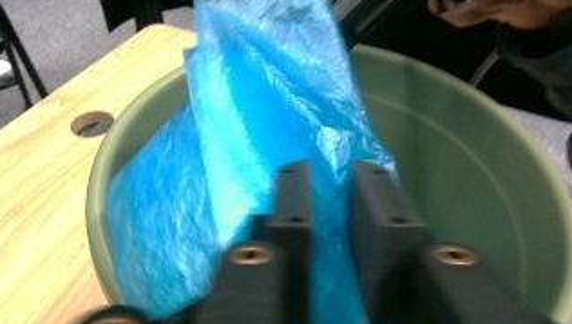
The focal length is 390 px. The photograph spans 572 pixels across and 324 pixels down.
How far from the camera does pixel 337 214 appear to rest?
10.8 cm

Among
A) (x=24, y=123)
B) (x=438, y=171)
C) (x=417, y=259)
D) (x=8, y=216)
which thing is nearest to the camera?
(x=417, y=259)

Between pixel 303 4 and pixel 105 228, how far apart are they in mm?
122

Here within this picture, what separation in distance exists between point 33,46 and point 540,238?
197.6 centimetres

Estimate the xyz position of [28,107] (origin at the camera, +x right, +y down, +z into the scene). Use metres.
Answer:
(-0.893, -0.187, 1.380)

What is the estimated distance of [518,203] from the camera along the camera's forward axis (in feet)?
0.651

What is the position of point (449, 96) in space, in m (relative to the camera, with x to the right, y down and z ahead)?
(0.100, -0.039, 0.238)

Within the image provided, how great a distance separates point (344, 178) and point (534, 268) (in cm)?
11.9

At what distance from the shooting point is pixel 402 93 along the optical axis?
255 millimetres

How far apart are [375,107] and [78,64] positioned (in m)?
1.648

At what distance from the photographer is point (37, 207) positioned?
0.390 meters

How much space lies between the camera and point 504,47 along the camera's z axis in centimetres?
26.8

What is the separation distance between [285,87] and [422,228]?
0.264ft

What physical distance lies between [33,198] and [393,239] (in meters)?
0.424

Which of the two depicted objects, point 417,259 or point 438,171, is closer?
point 417,259

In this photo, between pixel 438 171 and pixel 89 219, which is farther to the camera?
pixel 438 171

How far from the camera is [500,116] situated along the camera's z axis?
21.7 cm

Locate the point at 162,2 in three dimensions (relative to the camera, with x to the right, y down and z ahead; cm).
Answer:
(-47.0, -60.3, 152.7)

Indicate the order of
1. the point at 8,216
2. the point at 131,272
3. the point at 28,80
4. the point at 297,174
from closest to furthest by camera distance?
the point at 297,174, the point at 131,272, the point at 8,216, the point at 28,80

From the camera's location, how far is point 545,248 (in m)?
0.170

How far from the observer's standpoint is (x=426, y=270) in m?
0.067

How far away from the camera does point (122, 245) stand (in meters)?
0.141

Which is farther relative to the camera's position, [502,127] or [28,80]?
[28,80]
